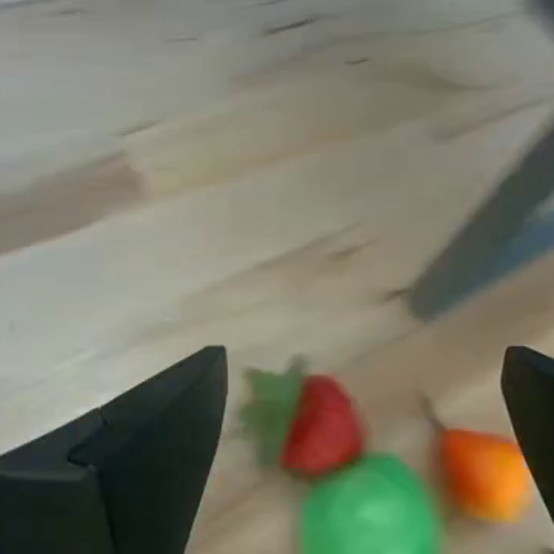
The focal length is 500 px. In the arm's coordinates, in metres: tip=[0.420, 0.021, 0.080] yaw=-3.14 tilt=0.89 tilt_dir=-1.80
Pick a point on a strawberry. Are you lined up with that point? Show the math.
Strawberry: at (325, 427)
Going straight down, the gripper lands at: (312, 428)
Offset right in the image: about 0.004 m
Offset up in the image: about 0.001 m
Image right, in the arm's axes = (cos(yaw), sin(yaw)) = (cos(-3.14), sin(-3.14)) = (-1.000, -0.002)
Image up, in the arm's axes = (-sin(yaw), cos(yaw)) = (0.002, -1.000)
Move = offset right * image right + offset up * image up = 0.004 * (-1.000, -0.002) + 0.001 * (0.002, -1.000) = (-0.004, -0.001) m
Target = tip + move = (0.420, 0.021) + (-0.004, -0.001) = (0.416, 0.020) m
Distance to move = sqrt((-0.004)^2 + (-0.001)^2) = 0.004 m
Lined up (within 0.02 m)? 0.004 < 0.02, so yes
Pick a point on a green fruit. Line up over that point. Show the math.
Green fruit: at (370, 508)
Going straight down, the gripper lands at: (312, 428)
Offset right in the image: about 0.020 m
Offset up in the image: about -0.022 m
Image right, in the arm's axes = (cos(yaw), sin(yaw)) = (cos(-3.14), sin(-3.14)) = (-1.000, -0.002)
Image up, in the arm's axes = (-sin(yaw), cos(yaw)) = (0.002, -1.000)
Move = offset right * image right + offset up * image up = 0.020 * (-1.000, -0.002) + (-0.022) * (0.002, -1.000) = (-0.020, 0.022) m
Target = tip + move = (0.420, 0.021) + (-0.020, 0.022) = (0.400, 0.043) m
Distance to move = sqrt((-0.020)^2 + 0.022^2) = 0.030 m
Lined up before the move (within 0.02 m)? 0.030 >= 0.02, so no
